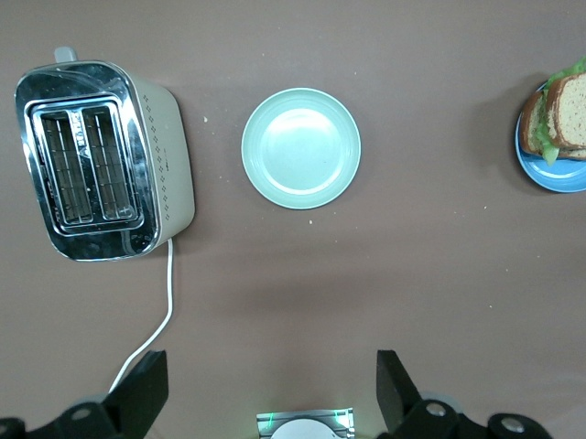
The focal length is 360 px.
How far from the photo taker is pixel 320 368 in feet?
2.270

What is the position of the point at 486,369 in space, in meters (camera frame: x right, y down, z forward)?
(0.374, 0.288, 0.691)

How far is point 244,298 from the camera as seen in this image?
0.664 meters

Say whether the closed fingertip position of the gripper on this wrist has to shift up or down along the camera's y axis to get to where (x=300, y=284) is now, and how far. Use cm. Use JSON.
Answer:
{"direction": "down", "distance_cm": 5.2}

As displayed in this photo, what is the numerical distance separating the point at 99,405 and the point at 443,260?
24.88 inches

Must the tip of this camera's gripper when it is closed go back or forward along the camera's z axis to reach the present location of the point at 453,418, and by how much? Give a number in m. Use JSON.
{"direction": "back", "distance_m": 0.064}

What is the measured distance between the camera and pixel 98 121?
17.67 inches

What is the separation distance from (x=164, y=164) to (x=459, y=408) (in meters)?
0.715

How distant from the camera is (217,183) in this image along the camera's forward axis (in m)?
0.623

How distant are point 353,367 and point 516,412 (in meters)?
0.346

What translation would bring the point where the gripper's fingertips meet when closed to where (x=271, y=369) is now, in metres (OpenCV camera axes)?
(-0.038, 0.223, 0.529)

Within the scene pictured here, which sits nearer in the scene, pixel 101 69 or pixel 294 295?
pixel 101 69

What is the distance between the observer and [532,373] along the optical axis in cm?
69.1

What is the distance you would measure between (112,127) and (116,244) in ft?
0.515

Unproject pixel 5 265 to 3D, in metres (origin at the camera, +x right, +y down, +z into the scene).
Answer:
(-0.541, 0.079, 0.656)

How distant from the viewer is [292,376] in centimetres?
69.6

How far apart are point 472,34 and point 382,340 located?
0.557 meters

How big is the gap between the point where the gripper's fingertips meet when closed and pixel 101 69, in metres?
0.414

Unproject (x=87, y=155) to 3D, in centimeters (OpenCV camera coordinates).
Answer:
(-25.9, -8.5, 43.6)

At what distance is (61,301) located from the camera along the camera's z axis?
26.32 inches

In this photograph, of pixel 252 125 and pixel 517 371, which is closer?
pixel 252 125

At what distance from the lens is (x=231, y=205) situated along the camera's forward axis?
0.630 metres

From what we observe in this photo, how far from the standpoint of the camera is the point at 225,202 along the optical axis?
629 millimetres

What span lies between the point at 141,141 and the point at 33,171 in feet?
0.462

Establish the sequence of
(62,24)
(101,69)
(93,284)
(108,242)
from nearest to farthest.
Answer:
(101,69) → (108,242) → (62,24) → (93,284)

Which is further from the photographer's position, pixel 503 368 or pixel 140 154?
pixel 503 368

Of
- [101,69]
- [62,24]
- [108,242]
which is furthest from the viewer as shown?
[62,24]
